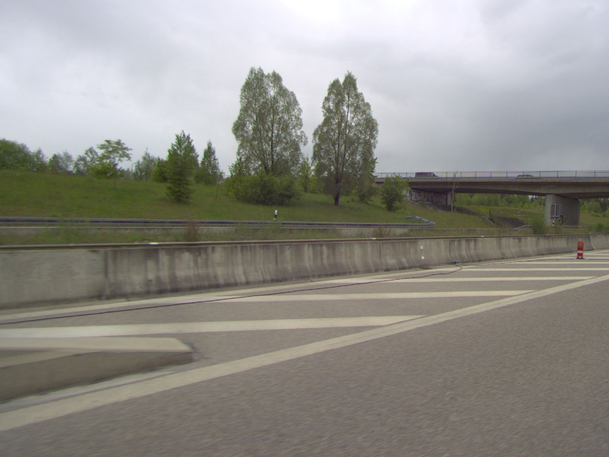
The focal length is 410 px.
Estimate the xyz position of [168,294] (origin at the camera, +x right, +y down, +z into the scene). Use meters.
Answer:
(-2.51, 1.18, 7.86)

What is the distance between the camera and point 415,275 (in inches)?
419

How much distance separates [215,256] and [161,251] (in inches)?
43.0

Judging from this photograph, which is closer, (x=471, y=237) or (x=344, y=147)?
(x=471, y=237)

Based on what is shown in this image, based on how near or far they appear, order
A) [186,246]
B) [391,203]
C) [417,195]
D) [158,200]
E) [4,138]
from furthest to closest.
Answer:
[417,195] → [391,203] → [4,138] → [158,200] → [186,246]

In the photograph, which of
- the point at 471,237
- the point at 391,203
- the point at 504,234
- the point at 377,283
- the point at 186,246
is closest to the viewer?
the point at 186,246

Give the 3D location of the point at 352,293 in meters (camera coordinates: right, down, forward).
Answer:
(0.97, 1.25, 8.18)

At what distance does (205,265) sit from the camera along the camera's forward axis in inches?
337

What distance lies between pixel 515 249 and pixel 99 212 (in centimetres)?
2404

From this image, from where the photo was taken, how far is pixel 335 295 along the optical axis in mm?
7961

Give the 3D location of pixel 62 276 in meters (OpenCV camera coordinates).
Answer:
(-3.92, 0.75, 7.06)

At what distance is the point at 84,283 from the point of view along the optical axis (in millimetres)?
7228

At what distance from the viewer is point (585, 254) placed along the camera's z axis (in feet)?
61.7

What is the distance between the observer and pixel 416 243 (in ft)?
41.3

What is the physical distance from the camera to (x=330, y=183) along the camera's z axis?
44.8 m

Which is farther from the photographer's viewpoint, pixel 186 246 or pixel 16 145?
pixel 16 145

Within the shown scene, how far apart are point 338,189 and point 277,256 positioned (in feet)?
117

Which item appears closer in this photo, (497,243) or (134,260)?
(134,260)

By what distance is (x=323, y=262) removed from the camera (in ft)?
33.8

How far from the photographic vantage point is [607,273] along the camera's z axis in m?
11.7

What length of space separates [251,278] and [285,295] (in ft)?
4.81

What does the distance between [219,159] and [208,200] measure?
32174 millimetres

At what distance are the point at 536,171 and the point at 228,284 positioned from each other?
67.5m
